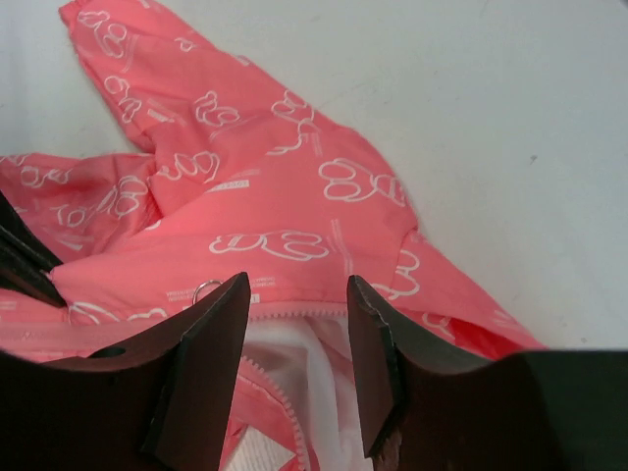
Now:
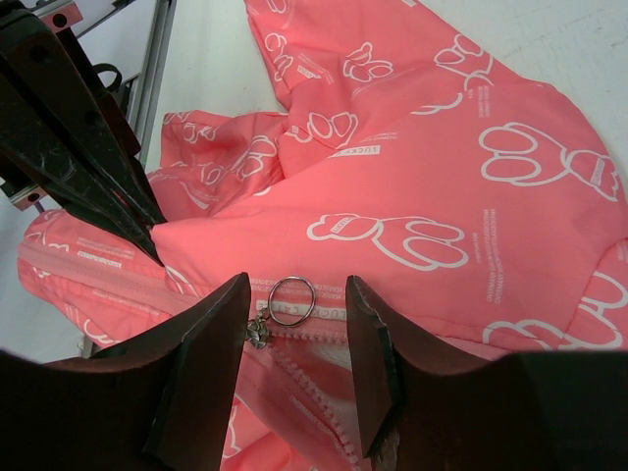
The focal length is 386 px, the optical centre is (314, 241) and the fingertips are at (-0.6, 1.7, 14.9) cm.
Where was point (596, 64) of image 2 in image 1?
[377, 115]
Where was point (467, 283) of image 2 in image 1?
[331, 266]
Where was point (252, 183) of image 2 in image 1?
[133, 219]
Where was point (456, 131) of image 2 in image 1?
[302, 166]
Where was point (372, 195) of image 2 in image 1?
[251, 218]
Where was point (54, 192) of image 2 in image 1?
out of view
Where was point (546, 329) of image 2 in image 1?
[380, 288]
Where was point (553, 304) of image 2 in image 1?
[382, 272]
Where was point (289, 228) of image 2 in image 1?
[194, 248]
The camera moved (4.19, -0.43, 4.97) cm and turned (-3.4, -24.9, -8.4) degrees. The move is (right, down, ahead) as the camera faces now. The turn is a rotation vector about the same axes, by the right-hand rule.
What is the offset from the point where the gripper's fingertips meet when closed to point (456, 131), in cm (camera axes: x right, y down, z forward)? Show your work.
Match in image 1: (302, 166)
Lens distortion: small
With the camera's turn undone = (302, 166) rotated by (3.4, 24.9, 8.4) degrees = (494, 146)
Shift in x = 494 - 456 = 38 px
Pixels from centre = 494 - 314 = 180 px
Depth = (focal length * move right - pixels from centre * move ahead) / shift = (386 * 4.19 - 180 * 4.97) / 38 = (1617.34 - 894.6) / 38 = 722.74 / 38 = 19.0 cm
Right of the camera = (x - centre x) * depth / focal length = (456 - 314) * 19.0 / 386 = 7.0 cm
Down from the camera = (y - centre y) * depth / focal length = (131 - 241) * 19.0 / 386 = -5.4 cm
From the fingertips = (right, down, depth) - fingertips = (7.0, -5.4, 19.0) - (-0.6, 1.7, 14.9) = (7.6, -7.1, 4.1) cm
Between the fingers? no
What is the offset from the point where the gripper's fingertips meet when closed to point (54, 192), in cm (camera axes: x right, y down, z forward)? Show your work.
Match in image 1: out of view, so can't triangulate
Estimated depth ≈ 21.2 cm
Right of the camera ≈ -14.5 cm
Down from the camera ≈ -2.7 cm
From the fingertips = (right, down, depth) - fingertips = (-14.5, -2.7, 21.2) - (-0.6, 1.7, 14.9) = (-13.9, -4.4, 6.3) cm
Between the fingers? no
